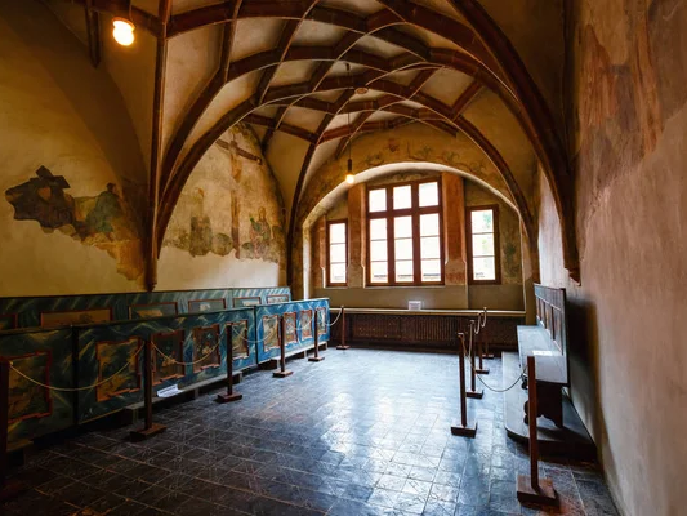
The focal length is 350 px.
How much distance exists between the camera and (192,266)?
7981 millimetres

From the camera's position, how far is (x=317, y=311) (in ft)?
30.0

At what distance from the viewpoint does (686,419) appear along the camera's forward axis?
147 cm

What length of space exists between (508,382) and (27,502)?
615 cm

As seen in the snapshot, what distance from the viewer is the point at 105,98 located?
6.41 metres

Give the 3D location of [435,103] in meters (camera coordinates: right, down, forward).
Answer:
(2.06, -3.44, 7.73)

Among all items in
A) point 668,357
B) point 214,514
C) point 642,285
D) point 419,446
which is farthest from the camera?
point 419,446

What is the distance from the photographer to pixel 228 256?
896 cm

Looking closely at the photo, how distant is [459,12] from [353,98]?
183 inches

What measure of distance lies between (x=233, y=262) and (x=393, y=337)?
4.78 meters

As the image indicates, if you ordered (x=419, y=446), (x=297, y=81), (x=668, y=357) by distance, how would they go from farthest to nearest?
(x=297, y=81)
(x=419, y=446)
(x=668, y=357)

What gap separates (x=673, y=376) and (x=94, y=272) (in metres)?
7.44

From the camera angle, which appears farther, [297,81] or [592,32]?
[297,81]

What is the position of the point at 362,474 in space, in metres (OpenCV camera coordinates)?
(0.18, 1.99, 3.22)

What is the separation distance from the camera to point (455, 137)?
8965 millimetres

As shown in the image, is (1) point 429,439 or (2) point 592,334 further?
(1) point 429,439

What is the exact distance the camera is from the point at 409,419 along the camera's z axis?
448 cm

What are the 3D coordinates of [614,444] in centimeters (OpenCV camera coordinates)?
(208, 143, 260)

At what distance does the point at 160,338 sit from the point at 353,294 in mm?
6409

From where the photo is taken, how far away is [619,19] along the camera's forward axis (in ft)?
6.98

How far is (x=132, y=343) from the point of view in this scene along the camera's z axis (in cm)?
481

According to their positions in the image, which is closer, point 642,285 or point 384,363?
point 642,285

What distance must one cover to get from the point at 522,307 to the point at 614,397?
675 centimetres
